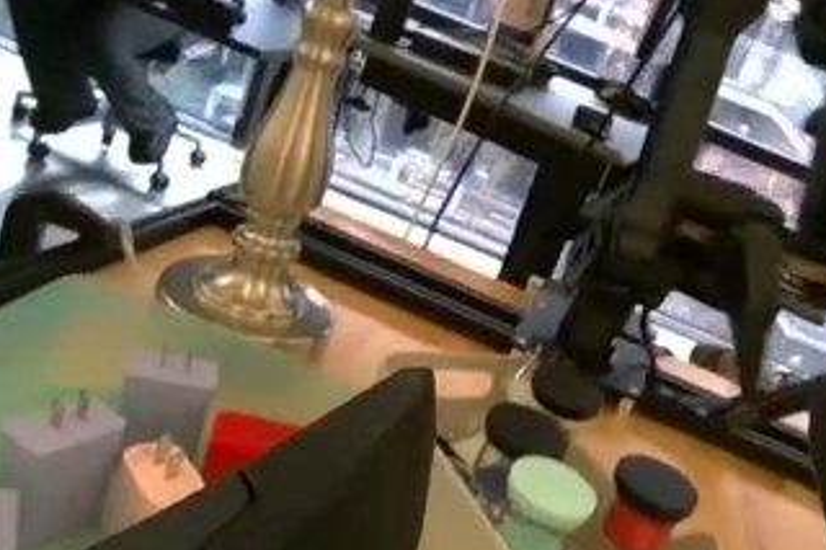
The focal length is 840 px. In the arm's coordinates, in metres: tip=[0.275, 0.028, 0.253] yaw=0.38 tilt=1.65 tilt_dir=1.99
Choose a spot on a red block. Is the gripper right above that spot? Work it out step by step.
Red block: at (238, 432)
Where the gripper would land: below the image
Error right in the image ≈ -0.093 m
Error up in the image ≈ 0.277 m
Image right, in the arm's axes = (cos(yaw), sin(yaw)) = (cos(0.38), sin(0.38)) = (0.929, 0.371)
Image up, in the arm's axes = (-sin(yaw), cos(yaw)) = (-0.371, 0.929)
Move = error right * image right + error up * image up = -0.093 * (0.929, 0.371) + 0.277 * (-0.371, 0.929) = (-0.189, 0.223) m
New position = tip + move = (0.275, 0.028) + (-0.189, 0.223) = (0.086, 0.251) m
Length of the move = sqrt((-0.189)^2 + 0.223^2) = 0.292 m
Lined up (within 0.02 m)? 0.292 >= 0.02, so no
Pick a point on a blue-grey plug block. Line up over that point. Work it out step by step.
Blue-grey plug block: at (60, 445)
Where the gripper would land: below the image
Error right in the image ≈ -0.154 m
Error up in the image ≈ 0.226 m
Image right, in the arm's axes = (cos(yaw), sin(yaw)) = (cos(0.38), sin(0.38)) = (0.929, 0.371)
Image up, in the arm's axes = (-sin(yaw), cos(yaw)) = (-0.371, 0.929)
Move = error right * image right + error up * image up = -0.154 * (0.929, 0.371) + 0.226 * (-0.371, 0.929) = (-0.227, 0.153) m
New position = tip + move = (0.275, 0.028) + (-0.227, 0.153) = (0.048, 0.181) m
Length of the move = sqrt((-0.227)^2 + 0.153^2) = 0.274 m
Lined up to begin with (within 0.02 m)? 0.274 >= 0.02, so no
